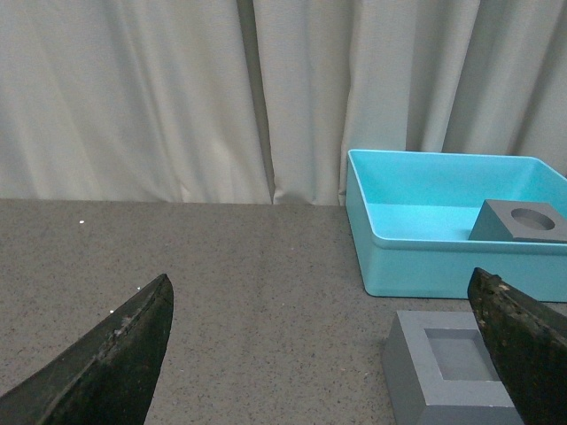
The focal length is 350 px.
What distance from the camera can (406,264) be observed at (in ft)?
1.346

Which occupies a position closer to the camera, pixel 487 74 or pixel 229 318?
pixel 229 318

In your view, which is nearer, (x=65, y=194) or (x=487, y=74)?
(x=487, y=74)

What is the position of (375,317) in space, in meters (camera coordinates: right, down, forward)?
(0.111, 0.120, 0.426)

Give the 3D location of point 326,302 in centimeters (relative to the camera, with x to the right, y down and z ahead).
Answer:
(5.5, 10.6, 44.4)

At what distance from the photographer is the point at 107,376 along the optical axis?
2.65 inches

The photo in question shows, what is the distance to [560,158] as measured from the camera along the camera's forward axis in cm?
60.4

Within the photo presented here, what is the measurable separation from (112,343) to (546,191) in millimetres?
669

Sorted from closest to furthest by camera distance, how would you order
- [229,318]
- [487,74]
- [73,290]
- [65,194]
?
[229,318] < [73,290] < [487,74] < [65,194]

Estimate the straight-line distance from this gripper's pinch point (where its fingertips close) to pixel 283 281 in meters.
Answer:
0.378

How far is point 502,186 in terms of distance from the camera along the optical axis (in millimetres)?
616

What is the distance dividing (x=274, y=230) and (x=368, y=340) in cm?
23.5

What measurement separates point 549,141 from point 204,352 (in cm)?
64.3

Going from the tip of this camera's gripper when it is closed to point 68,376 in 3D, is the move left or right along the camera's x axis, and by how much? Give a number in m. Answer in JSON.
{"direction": "left", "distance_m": 0.048}

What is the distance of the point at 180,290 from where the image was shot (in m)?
0.454

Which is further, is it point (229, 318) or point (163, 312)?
point (229, 318)

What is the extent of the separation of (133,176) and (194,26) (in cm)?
26.1

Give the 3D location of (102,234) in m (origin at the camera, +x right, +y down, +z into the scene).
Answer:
(-0.281, 0.025, 0.547)

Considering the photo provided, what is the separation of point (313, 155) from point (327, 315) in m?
0.273

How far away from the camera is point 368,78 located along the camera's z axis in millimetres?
503

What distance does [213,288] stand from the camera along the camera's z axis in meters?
0.460

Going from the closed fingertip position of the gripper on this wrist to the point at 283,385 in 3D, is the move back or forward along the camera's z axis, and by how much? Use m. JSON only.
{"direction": "forward", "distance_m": 0.249}

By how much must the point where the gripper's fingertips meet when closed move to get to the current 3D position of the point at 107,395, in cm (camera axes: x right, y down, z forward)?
(-4.4, 1.6, -3.4)

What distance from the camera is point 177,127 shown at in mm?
556

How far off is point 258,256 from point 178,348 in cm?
17.6

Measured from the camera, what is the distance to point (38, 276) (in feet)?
1.529

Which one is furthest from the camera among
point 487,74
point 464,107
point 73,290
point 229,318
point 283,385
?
point 464,107
